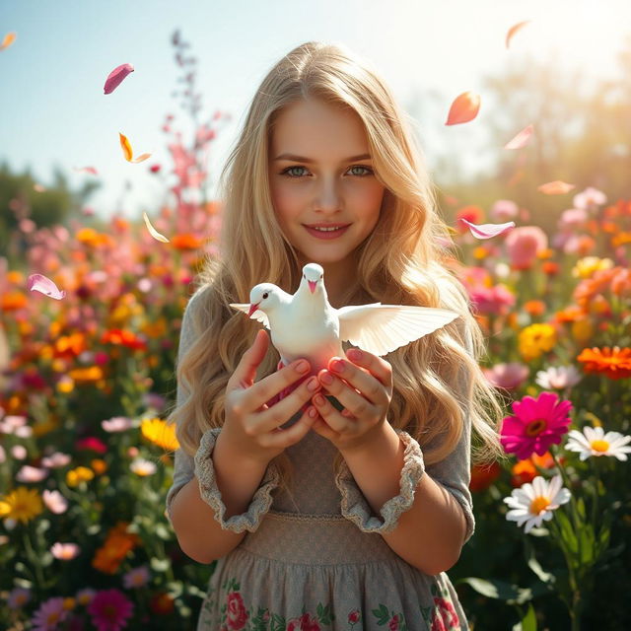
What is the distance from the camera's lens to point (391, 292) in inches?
44.4

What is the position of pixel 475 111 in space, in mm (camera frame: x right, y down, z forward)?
(237, -301, 994)

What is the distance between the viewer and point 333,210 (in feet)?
3.20

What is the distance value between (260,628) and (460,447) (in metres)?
0.41

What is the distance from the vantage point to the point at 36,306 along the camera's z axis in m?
3.21

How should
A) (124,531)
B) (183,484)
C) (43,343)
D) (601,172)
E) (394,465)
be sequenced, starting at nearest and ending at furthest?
1. (394,465)
2. (183,484)
3. (124,531)
4. (43,343)
5. (601,172)

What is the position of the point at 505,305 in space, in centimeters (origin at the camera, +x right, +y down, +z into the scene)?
(55, -3, 194)

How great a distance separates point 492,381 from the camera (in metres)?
1.57

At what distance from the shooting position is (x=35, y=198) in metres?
13.9

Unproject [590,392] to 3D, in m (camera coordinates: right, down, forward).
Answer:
(0.65, 0.18, 1.58)

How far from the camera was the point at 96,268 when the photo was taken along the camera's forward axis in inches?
108

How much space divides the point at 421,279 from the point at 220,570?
59cm

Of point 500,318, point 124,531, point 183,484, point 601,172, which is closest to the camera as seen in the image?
point 183,484

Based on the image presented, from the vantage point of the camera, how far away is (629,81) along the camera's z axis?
441cm

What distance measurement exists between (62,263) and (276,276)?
285 centimetres

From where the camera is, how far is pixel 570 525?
3.65ft

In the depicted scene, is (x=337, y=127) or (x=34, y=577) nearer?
(x=337, y=127)

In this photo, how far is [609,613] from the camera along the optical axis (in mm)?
1392

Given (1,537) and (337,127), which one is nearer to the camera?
(337,127)

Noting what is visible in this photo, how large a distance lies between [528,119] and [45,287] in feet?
24.6

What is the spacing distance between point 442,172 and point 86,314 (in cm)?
545

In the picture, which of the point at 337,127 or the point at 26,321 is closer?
the point at 337,127

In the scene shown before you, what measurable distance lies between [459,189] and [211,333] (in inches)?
249
